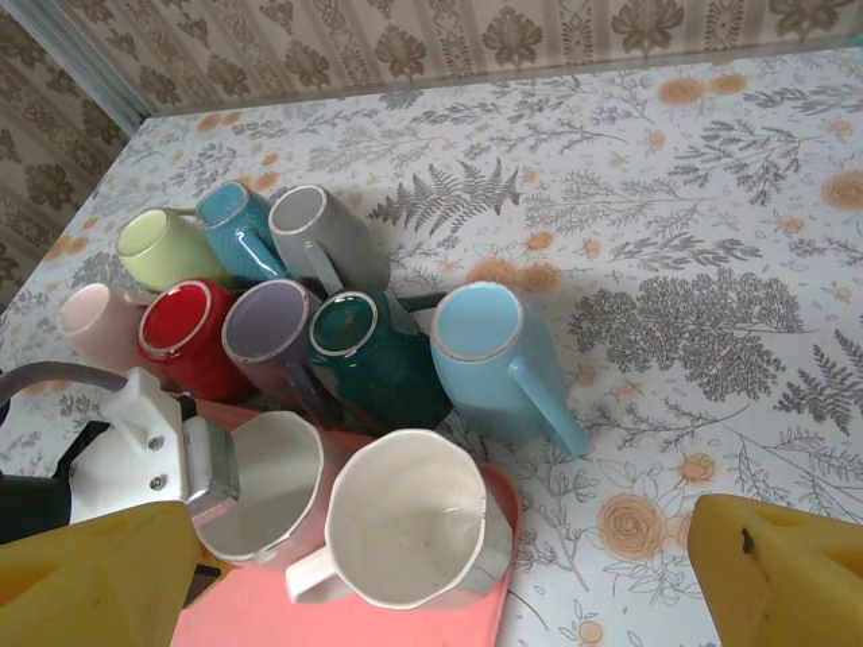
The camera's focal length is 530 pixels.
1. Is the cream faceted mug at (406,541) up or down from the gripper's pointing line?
Down.
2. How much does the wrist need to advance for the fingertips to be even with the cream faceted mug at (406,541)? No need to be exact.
0.16 meters.
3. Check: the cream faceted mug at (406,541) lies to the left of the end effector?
yes
